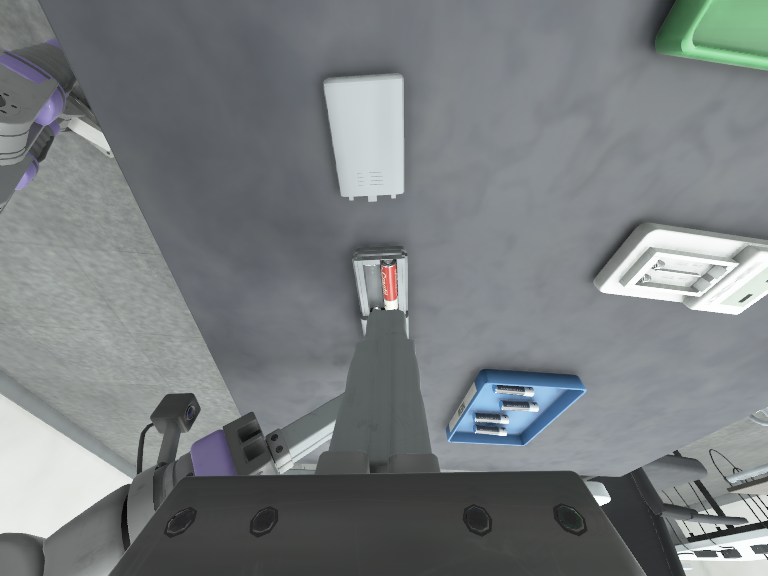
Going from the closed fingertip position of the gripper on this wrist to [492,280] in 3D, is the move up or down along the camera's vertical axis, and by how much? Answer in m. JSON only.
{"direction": "up", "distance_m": 0.027}

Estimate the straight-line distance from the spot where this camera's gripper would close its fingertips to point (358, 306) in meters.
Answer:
0.068

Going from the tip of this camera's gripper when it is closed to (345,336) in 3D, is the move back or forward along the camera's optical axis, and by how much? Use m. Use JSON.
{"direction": "forward", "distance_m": 0.089}

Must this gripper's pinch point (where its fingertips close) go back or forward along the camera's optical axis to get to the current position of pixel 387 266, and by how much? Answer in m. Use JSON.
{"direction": "forward", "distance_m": 0.019}

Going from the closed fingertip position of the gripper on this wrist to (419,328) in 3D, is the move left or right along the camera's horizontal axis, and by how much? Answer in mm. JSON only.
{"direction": "right", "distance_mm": 30}

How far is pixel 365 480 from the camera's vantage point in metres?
0.054

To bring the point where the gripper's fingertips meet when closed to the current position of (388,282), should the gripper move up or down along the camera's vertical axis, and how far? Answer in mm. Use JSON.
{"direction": "up", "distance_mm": 25}

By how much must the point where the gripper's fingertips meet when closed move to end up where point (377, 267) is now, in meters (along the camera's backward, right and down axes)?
(-0.032, -0.007, -0.036)

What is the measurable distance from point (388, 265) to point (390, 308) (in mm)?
39

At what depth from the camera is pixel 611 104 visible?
0.455ft

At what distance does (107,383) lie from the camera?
1662 mm

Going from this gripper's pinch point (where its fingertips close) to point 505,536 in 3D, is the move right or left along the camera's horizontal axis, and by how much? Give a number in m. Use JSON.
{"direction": "right", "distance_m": 0.017}

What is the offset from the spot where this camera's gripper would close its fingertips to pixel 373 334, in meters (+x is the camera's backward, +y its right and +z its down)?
(0.033, -0.007, 0.002)

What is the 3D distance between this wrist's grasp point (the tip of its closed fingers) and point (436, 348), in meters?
0.118

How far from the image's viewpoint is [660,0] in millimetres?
115

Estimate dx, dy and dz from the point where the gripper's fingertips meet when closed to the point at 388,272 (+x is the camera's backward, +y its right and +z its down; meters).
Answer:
(-0.021, 0.001, -0.031)

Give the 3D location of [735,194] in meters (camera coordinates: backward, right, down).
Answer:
(-0.168, 0.214, -0.057)

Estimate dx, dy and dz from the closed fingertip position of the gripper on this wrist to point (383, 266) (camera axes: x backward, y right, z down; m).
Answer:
(-0.020, -0.002, -0.035)
